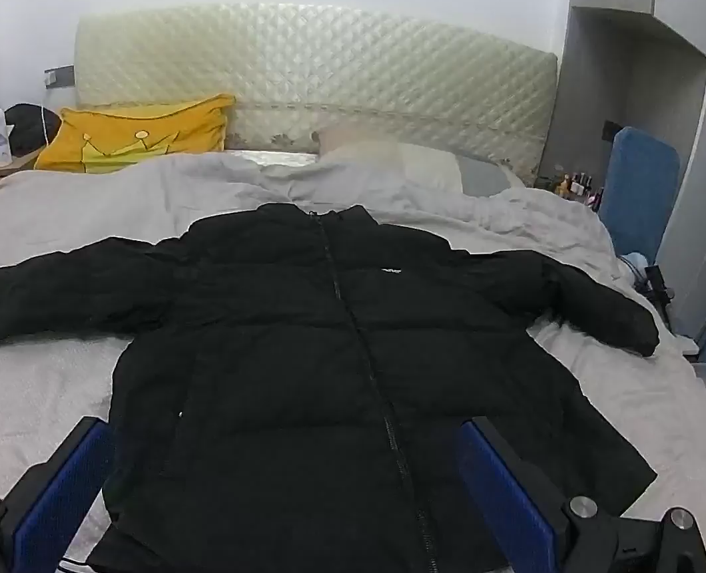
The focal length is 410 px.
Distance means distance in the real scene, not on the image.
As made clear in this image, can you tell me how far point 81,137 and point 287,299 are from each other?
0.996 m

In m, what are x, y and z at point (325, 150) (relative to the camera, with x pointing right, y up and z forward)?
(-0.074, 0.407, 1.176)

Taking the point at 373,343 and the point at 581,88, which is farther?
the point at 581,88

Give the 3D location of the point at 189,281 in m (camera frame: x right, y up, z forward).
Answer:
(-0.227, 0.007, 0.541)

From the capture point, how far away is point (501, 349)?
54.3cm

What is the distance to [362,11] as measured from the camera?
43.91 inches

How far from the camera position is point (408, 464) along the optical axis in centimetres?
34.3

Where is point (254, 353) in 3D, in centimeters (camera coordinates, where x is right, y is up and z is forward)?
(-10.9, -7.4, 44.2)

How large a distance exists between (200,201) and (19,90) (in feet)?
4.095

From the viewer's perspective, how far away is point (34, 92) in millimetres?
1137

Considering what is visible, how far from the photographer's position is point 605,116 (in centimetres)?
133.2

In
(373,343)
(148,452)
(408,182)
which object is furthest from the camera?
(408,182)

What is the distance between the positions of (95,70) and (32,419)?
50.55 inches

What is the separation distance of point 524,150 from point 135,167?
1.297m

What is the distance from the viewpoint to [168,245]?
1.928 ft

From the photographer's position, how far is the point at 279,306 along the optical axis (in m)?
0.525

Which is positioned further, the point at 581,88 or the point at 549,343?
the point at 581,88

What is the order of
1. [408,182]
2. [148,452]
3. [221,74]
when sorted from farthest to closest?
[221,74]
[408,182]
[148,452]

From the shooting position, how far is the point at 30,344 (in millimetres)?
426

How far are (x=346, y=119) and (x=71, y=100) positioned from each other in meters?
1.066

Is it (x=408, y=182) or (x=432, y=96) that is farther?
(x=432, y=96)

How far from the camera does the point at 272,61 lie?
1167 mm

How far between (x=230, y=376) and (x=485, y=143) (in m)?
1.274
